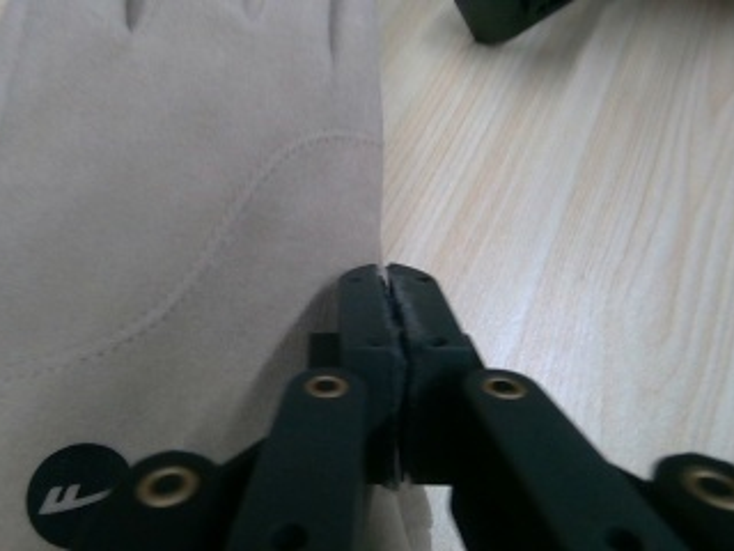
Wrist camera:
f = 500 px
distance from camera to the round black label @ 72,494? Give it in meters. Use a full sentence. The distance from the camera to the round black label @ 72,494 is 0.084 meters.
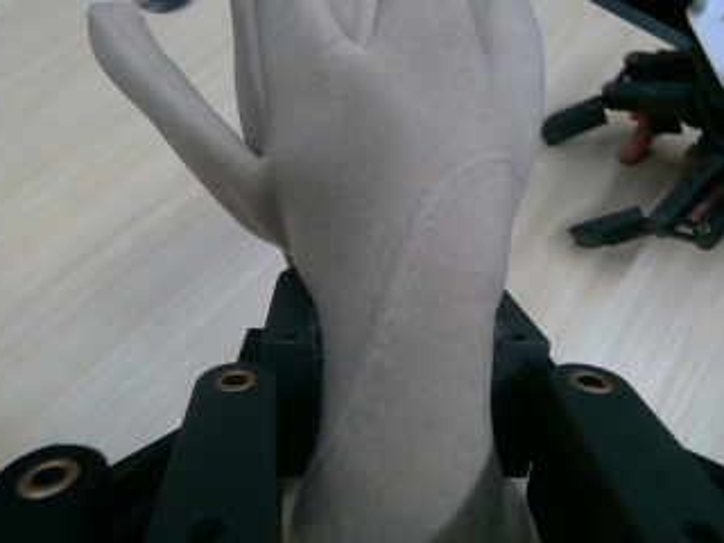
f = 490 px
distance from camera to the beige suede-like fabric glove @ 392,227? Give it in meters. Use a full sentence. The distance from the camera to the beige suede-like fabric glove @ 392,227 is 0.079 meters.
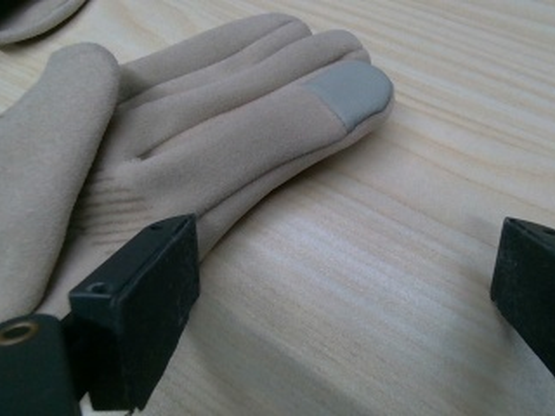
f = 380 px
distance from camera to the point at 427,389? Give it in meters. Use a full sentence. The distance from the camera to the point at 427,389 is 0.089 meters.
